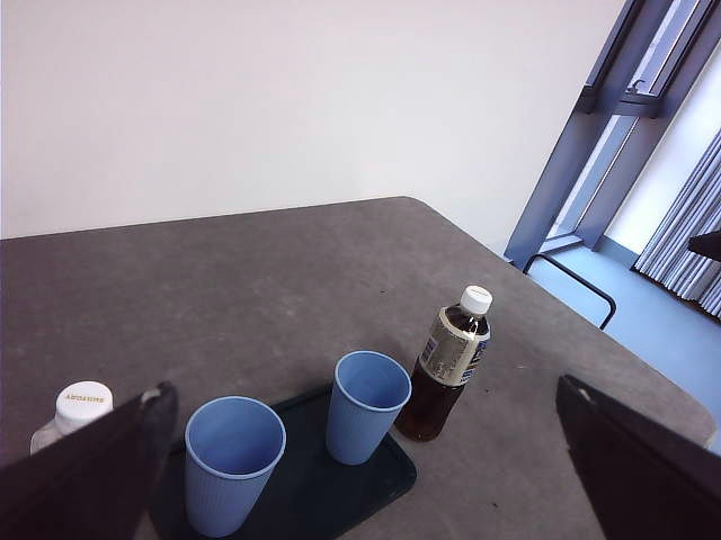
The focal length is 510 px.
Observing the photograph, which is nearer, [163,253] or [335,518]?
[335,518]

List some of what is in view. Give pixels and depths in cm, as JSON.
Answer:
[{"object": "dark bottle", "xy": [450, 362], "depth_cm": 57.1}, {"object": "white cap", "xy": [85, 403], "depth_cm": 30.5}]

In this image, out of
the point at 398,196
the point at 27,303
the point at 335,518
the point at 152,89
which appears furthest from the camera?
the point at 398,196

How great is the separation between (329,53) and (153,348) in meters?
0.572

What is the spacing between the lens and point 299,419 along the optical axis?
1.994 ft

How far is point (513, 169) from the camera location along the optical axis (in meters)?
1.587

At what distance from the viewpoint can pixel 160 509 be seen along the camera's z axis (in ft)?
1.555

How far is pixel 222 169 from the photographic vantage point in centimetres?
88.7

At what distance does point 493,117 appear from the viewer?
4.422ft

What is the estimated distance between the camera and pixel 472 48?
1.128 metres

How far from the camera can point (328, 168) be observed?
3.461ft

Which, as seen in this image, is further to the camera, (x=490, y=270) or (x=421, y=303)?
(x=490, y=270)

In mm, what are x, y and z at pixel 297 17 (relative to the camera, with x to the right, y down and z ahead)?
(-112, -400, 809)

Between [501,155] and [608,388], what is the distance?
0.834 metres

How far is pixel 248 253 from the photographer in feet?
2.848

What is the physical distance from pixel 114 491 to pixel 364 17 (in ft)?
3.054

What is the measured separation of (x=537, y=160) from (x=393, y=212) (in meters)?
0.725

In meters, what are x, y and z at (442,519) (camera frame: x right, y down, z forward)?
(0.079, 0.271, 0.558)
